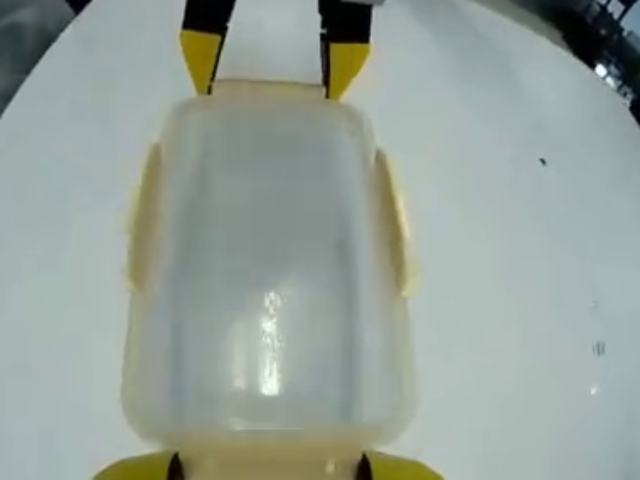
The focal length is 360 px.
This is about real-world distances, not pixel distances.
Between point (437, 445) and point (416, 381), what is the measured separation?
45 millimetres

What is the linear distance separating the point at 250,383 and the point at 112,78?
0.310m

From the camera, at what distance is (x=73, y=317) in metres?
0.179

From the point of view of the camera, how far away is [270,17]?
0.371m

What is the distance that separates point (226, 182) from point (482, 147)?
0.848ft

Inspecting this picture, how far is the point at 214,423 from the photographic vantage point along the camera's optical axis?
14.9cm

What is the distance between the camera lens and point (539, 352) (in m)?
0.239

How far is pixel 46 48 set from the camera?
12.24 inches

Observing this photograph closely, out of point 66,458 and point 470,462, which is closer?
point 66,458

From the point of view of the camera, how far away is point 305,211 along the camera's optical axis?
8.42 inches

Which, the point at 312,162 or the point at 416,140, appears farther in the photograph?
the point at 416,140

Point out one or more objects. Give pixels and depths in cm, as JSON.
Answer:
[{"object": "container", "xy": [266, 277], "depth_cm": 19.1}]

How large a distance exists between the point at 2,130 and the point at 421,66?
1.487 feet

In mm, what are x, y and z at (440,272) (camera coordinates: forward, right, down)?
(248, 87, 21)

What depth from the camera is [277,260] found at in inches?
7.75

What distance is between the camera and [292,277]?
0.194 meters

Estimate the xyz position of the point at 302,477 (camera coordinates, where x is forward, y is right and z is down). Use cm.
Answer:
(10.2, -0.4, 8.0)

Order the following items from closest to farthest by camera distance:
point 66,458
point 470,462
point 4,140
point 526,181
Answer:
point 66,458 < point 470,462 < point 4,140 < point 526,181
